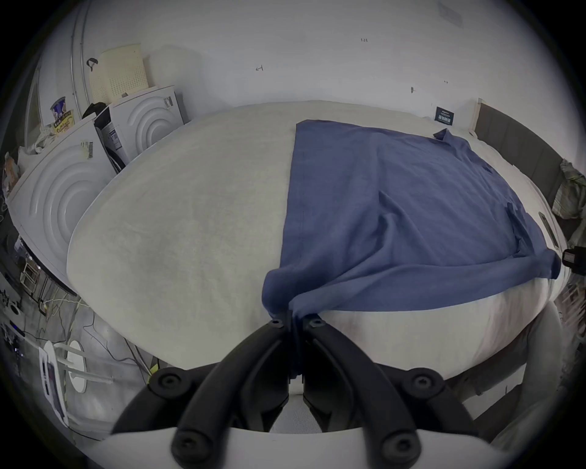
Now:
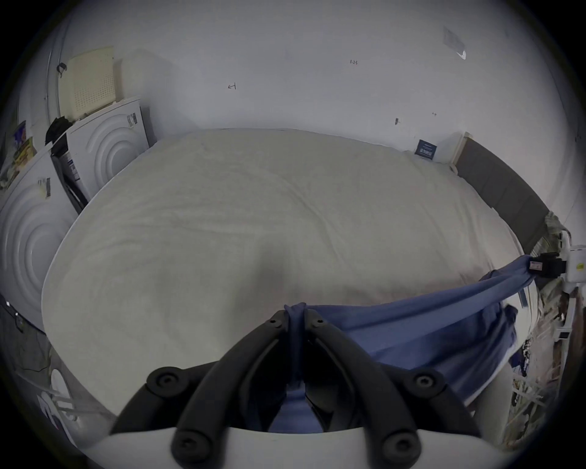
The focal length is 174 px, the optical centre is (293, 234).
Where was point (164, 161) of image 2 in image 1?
[204, 123]
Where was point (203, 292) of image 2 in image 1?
[253, 165]
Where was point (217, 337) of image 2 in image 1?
[265, 187]
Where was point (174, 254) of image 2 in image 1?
[225, 154]
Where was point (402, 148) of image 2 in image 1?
[421, 114]
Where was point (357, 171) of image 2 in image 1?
[379, 118]
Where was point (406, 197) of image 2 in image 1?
[425, 135]
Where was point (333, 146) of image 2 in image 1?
[356, 107]
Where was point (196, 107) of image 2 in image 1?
[227, 89]
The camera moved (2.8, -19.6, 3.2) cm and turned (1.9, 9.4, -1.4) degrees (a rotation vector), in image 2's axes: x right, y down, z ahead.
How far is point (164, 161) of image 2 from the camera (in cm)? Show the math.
In image 1: (204, 123)
Lens distortion: too large to triangulate
Estimated depth ≈ 51.0 cm
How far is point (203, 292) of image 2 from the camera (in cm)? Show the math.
In image 1: (253, 165)
Lens distortion: too large to triangulate
Estimated depth ≈ 23.2 cm
